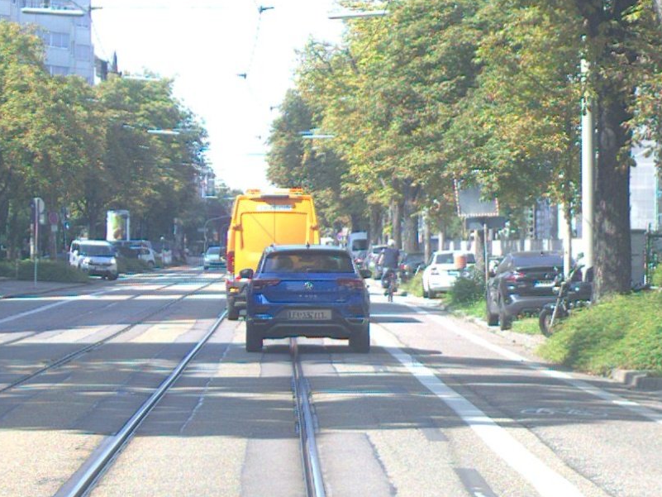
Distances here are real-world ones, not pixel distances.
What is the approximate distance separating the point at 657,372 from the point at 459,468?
48.4 feet

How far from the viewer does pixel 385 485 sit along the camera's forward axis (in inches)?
700

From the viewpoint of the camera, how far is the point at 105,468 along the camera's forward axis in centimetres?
1901

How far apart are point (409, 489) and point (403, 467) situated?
1.66 m

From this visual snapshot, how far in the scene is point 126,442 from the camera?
21.5 metres

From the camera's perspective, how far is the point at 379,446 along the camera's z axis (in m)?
20.8

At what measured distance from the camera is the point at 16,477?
17887mm

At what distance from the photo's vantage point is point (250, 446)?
68.1ft

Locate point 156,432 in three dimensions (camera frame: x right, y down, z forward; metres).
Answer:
(-1.42, 1.48, 22.93)

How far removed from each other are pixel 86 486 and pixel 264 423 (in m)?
6.14

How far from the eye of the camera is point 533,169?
202 feet

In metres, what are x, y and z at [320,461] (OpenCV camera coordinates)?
(-0.07, 1.46, 19.52)

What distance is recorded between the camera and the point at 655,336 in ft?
118

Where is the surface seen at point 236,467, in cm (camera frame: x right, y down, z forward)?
(-63, 146, 1894)

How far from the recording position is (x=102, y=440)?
21.5 m

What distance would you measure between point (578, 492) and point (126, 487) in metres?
2.76
